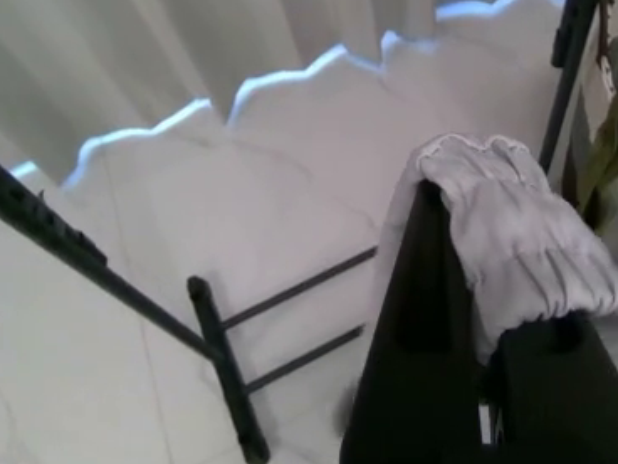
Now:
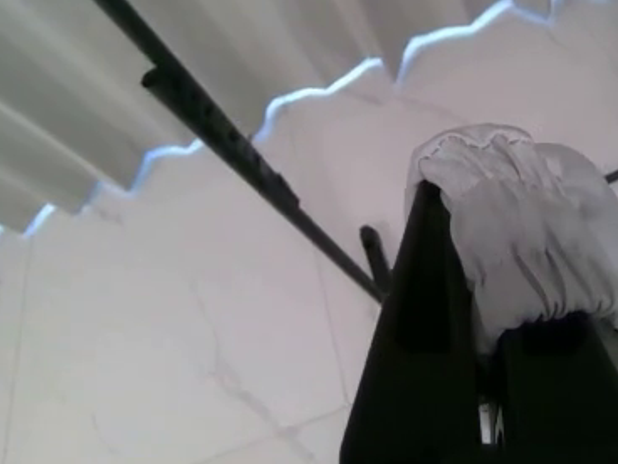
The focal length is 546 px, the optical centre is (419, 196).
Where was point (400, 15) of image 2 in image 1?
[230, 58]
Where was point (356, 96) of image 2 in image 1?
[185, 138]
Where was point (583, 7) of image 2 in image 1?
[412, 57]
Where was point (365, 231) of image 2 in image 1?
[193, 282]
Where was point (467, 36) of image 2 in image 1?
[302, 80]
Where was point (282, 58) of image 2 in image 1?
[98, 96]
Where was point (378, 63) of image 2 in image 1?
[207, 104]
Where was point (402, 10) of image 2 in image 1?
[232, 53]
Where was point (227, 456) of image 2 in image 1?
out of view
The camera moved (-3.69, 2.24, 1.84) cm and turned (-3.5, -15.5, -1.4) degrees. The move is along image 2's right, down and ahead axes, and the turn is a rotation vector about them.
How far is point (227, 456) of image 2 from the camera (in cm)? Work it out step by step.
Match in image 1: out of view, so can't triangulate
Estimated depth: about 106.7 cm
